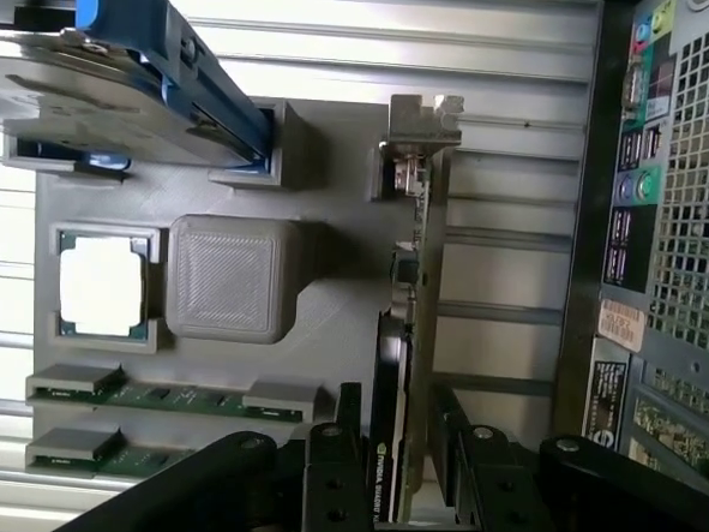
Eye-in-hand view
Question: How far apart, point to point, are the spot at (578, 61) and the grey holder near (284, 154)? Measure in centimetres. Just the number.
Answer: 15.9

Question: Compare the spot at (38, 341) with the gpu near (410, 288): which one is closer to the camera?
Answer: gpu near (410, 288)

